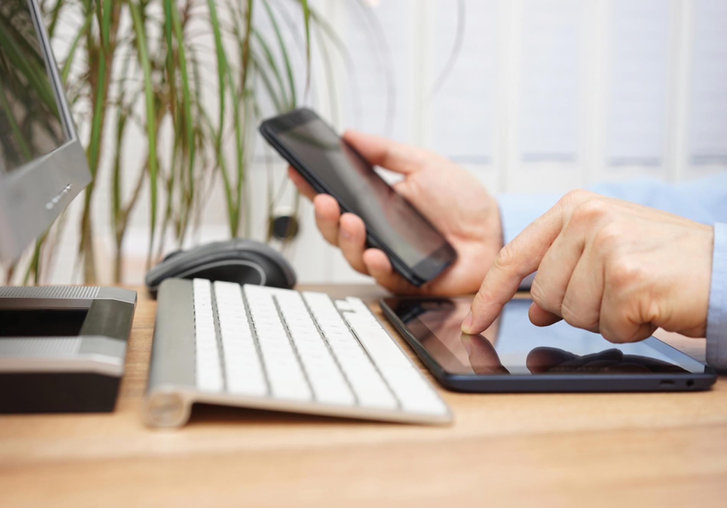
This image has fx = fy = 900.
Where along the depth axis is the white keyboard, counting from the camera? Reply in plain English. The camera's distance to the white keyboard comes out to 42.8 centimetres.
